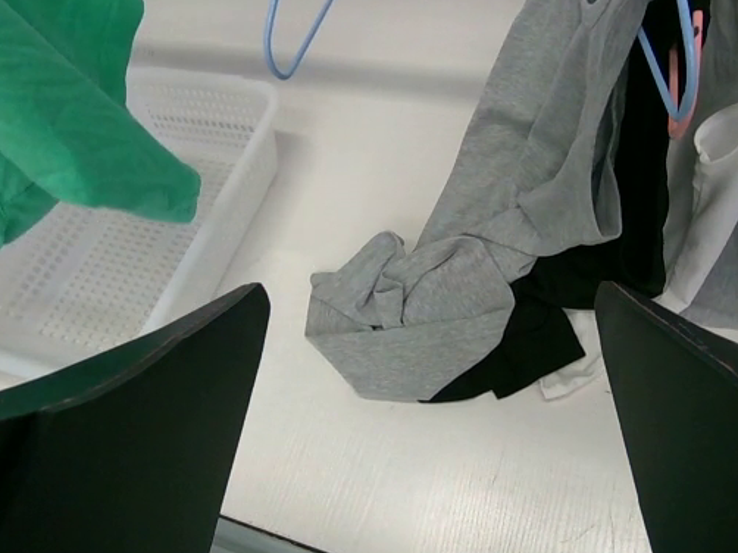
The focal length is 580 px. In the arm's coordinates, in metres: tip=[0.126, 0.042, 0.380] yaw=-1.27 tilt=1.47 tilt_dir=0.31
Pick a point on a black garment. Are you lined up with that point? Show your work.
Black garment: pixel (538, 346)
Going straight down, the gripper lands at: (503, 506)
Error right in the picture: about 0.040 m
Error up in the picture: about 0.127 m
Picture right, in the arm's axes = (cos(yaw), sin(yaw)) = (cos(-1.27), sin(-1.27)) = (0.296, -0.955)
Picture up, in the arm's axes = (-sin(yaw), cos(yaw)) = (0.955, 0.296)
Move = error right * picture right + error up * picture up = 0.040 * (0.296, -0.955) + 0.127 * (0.955, 0.296) = (0.133, -0.001) m
Target = tip + move = (0.126, 0.042) + (0.133, -0.001) = (0.259, 0.041) m
Distance to move = sqrt(0.133^2 + (-0.001)^2) = 0.133 m
Lined up (within 0.02 m)? 0.133 >= 0.02, so no
